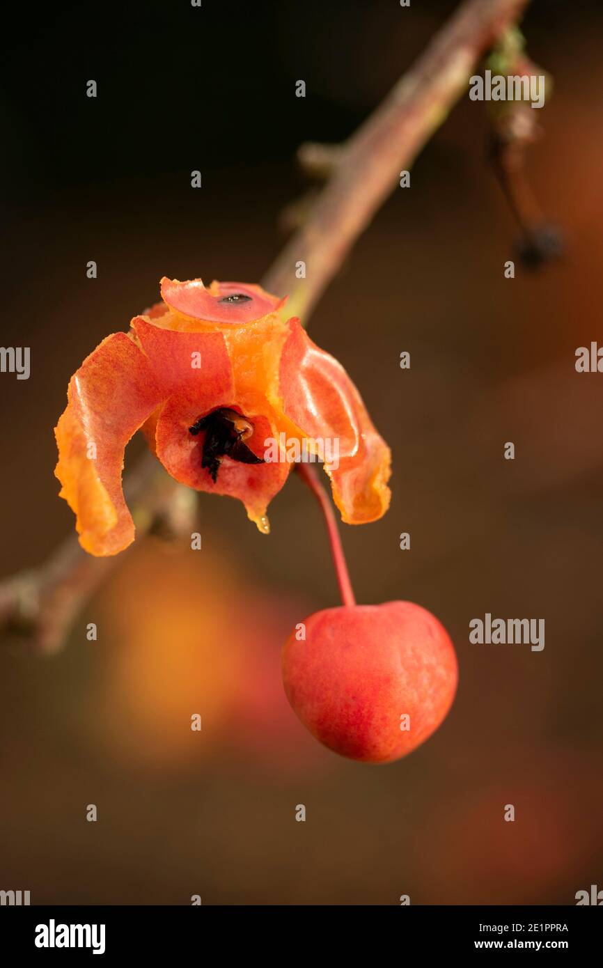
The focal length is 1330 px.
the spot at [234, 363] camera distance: 155 mm
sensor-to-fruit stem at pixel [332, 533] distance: 171 mm
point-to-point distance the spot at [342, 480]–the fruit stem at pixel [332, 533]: 13 mm
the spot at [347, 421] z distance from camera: 160 mm
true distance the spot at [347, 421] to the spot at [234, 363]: 16 mm
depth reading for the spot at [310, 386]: 158 mm
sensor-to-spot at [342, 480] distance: 160 mm
